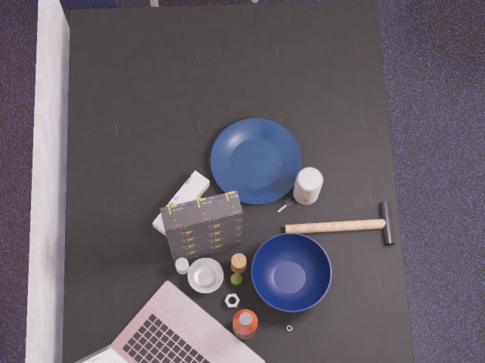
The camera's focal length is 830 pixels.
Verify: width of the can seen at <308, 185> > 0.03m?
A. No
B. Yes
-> B. Yes
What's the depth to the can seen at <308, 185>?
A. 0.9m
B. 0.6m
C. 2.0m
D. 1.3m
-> C. 2.0m
